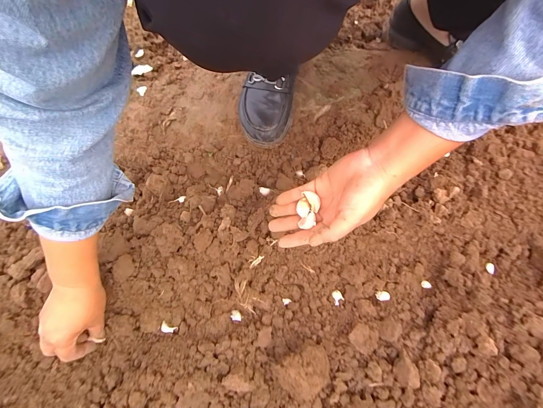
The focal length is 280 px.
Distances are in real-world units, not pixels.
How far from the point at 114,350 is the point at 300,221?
1.130 ft

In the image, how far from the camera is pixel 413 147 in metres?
0.28

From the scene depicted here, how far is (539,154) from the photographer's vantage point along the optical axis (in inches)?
20.98

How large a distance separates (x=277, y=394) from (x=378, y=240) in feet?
0.88

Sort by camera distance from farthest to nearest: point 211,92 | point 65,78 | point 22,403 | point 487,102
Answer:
point 211,92 → point 22,403 → point 487,102 → point 65,78

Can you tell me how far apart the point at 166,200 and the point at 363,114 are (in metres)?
0.41

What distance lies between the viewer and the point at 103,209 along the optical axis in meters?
0.32

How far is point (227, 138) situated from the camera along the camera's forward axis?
520 mm

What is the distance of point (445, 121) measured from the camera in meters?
0.26

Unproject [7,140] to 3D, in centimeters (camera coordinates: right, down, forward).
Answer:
(-23.9, -5.8, 25.0)

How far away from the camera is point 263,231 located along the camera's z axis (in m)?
0.44

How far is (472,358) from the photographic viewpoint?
0.39 m

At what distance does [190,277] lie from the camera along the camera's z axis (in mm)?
425

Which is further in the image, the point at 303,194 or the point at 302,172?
the point at 302,172

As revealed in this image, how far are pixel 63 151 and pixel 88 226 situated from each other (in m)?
0.10

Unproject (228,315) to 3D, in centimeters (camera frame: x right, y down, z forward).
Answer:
(-6.9, 17.8, 44.0)

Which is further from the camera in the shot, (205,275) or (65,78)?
(205,275)

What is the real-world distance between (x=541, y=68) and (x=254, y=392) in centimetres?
45.7

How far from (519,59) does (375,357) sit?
0.38 meters

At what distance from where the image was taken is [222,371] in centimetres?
38.0

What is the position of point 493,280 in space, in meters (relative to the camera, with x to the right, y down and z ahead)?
(0.365, 0.126, 0.455)

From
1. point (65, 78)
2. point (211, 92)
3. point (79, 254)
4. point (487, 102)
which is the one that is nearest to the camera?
point (65, 78)
